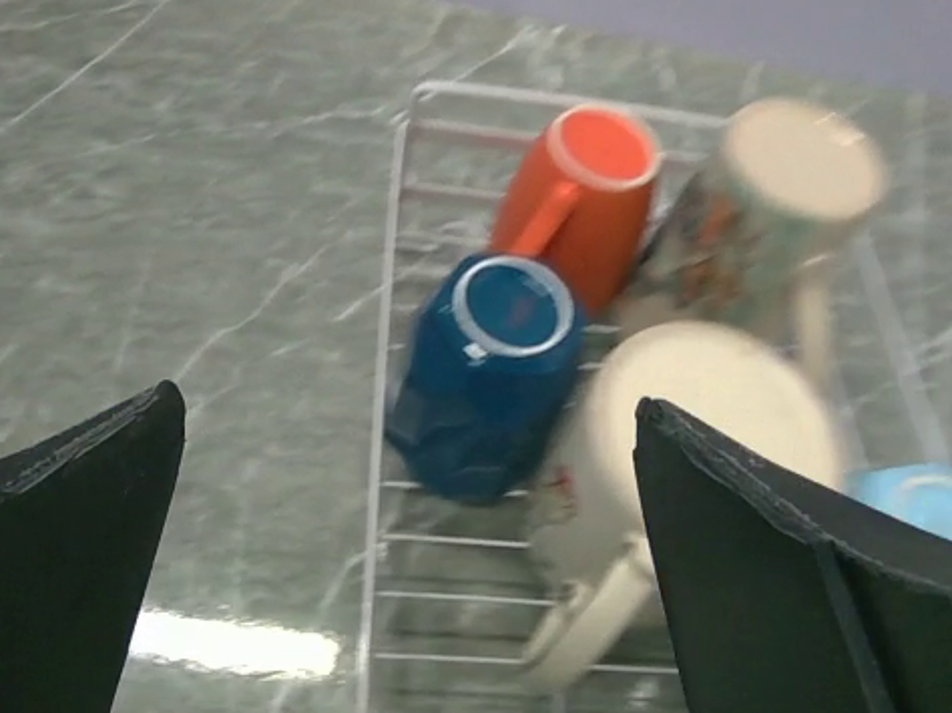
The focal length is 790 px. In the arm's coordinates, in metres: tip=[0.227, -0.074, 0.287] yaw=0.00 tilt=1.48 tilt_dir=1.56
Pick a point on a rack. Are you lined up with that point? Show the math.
Rack: pixel (452, 589)
Spot straight below the gripper: (327, 677)
Error right in the image ≈ 0.061 m
Error up in the image ≈ 0.045 m
Image right, in the arm's axes = (cos(yaw), sin(yaw)) = (cos(0.00), sin(0.00)) = (1.000, 0.000)
Image up, in the arm's axes = (-sin(yaw), cos(yaw)) = (0.000, 1.000)
Move = error right × image right + error up × image up = 0.061 × (1.000, 0.000) + 0.045 × (0.000, 1.000) = (0.061, 0.045) m
New position = tip + move = (0.227, -0.074) + (0.061, 0.045) = (0.288, -0.029) m
Distance to move = √(0.061² + 0.045²) = 0.076 m
Lined up (within 0.02 m)? 0.076 ≥ 0.02, so no
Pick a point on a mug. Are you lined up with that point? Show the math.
Mug: pixel (489, 378)
Spot straight below the gripper: (327, 677)
Error right in the image ≈ 0.046 m
Error up in the image ≈ 0.084 m
Image right, in the arm's axes = (cos(yaw), sin(yaw)) = (cos(0.00), sin(0.00)) = (1.000, 0.000)
Image up, in the arm's axes = (-sin(yaw), cos(yaw)) = (0.000, 1.000)
Move = error right × image right + error up × image up = 0.046 × (1.000, 0.000) + 0.084 × (0.000, 1.000) = (0.046, 0.084) m
New position = tip + move = (0.227, -0.074) + (0.046, 0.084) = (0.273, 0.010) m
Distance to move = √(0.046² + 0.084²) = 0.096 m
Lined up (within 0.02 m)? 0.096 ≥ 0.02, so no
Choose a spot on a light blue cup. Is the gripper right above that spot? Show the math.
Light blue cup: pixel (934, 499)
Spot straight below the gripper: (327, 677)
Error right in the image ≈ 0.216 m
Error up in the image ≈ 0.044 m
Image right, in the arm's axes = (cos(yaw), sin(yaw)) = (cos(0.00), sin(0.00)) = (1.000, 0.000)
Image up, in the arm's axes = (-sin(yaw), cos(yaw)) = (0.000, 1.000)
Move = error right × image right + error up × image up = 0.216 × (1.000, 0.000) + 0.044 × (0.000, 1.000) = (0.216, 0.044) m
New position = tip + move = (0.227, -0.074) + (0.216, 0.044) = (0.443, -0.030) m
Distance to move = √(0.216² + 0.044²) = 0.220 m
Lined up (within 0.02 m)? 0.220 ≥ 0.02, so no
